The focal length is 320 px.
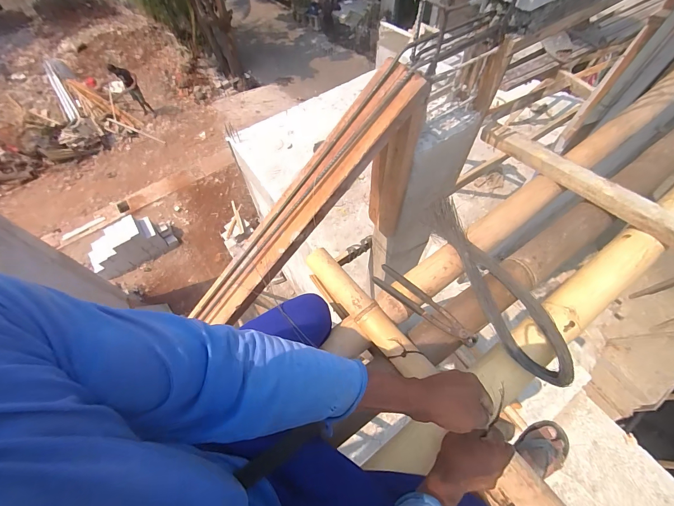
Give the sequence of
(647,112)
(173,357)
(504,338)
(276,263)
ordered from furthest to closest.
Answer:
(647,112), (276,263), (504,338), (173,357)

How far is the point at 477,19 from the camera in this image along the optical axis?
64.1 centimetres

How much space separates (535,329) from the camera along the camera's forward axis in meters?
0.595

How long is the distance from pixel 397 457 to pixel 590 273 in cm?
53.6

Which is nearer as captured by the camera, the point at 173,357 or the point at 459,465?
the point at 173,357

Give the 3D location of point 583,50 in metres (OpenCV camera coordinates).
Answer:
(1.411, -1.161, 1.805)

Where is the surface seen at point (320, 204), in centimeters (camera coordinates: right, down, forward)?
(-3.4, -10.3, 66.2)

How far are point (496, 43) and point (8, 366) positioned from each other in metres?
0.880

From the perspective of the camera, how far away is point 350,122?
0.641 meters

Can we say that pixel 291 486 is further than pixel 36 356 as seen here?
Yes

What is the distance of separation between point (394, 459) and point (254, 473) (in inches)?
8.80

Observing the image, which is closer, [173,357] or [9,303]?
[9,303]

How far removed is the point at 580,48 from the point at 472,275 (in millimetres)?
1968

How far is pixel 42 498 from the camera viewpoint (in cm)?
15.0

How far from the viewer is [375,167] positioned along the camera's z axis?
858 mm

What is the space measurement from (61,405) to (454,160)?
92.7cm

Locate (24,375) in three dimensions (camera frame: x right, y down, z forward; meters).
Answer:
(-0.176, 0.069, 0.178)

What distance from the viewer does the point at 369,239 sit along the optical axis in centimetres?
123.3

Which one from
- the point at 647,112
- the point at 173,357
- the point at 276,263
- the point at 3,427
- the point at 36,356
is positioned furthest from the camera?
the point at 647,112

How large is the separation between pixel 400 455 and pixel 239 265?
0.514 metres

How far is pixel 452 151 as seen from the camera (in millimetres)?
838

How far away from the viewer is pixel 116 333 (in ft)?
0.799

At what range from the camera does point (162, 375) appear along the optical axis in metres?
0.257
